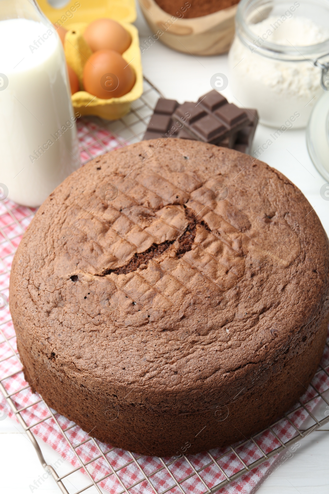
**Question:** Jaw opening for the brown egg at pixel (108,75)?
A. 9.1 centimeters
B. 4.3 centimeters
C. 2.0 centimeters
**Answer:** B. 4.3 centimeters

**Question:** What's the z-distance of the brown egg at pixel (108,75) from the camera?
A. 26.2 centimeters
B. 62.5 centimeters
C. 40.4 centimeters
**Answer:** B. 62.5 centimeters

